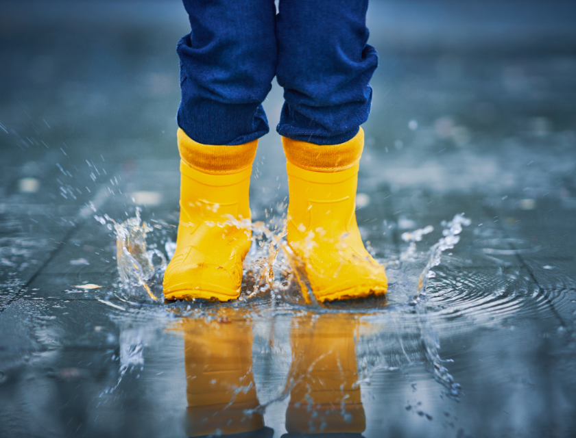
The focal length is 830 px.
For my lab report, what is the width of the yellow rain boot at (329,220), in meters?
0.081 meters
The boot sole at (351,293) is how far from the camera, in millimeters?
960 millimeters
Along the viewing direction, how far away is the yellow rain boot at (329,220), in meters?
0.986 meters
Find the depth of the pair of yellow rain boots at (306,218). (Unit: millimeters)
994 millimeters
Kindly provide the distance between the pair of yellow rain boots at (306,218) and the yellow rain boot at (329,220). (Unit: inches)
1.1 inches
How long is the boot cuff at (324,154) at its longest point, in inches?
3.4 inches
